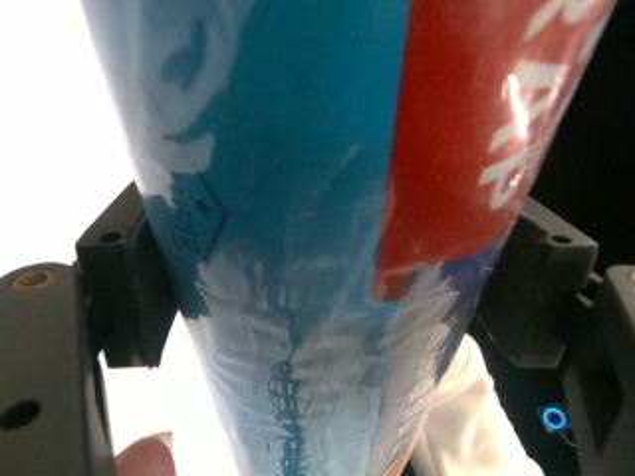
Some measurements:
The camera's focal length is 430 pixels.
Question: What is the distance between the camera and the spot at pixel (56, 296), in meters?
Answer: Depth: 0.068 m.

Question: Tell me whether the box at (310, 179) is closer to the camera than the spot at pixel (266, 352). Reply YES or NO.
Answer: YES

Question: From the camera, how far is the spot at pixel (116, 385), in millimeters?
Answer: It's 248 mm away.

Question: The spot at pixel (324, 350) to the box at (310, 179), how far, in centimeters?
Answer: 3.5 cm or so.

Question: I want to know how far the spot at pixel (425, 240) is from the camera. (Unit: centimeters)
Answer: 6.4 cm, roughly.

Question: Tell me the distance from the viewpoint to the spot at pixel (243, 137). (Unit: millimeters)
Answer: The depth is 52 mm.

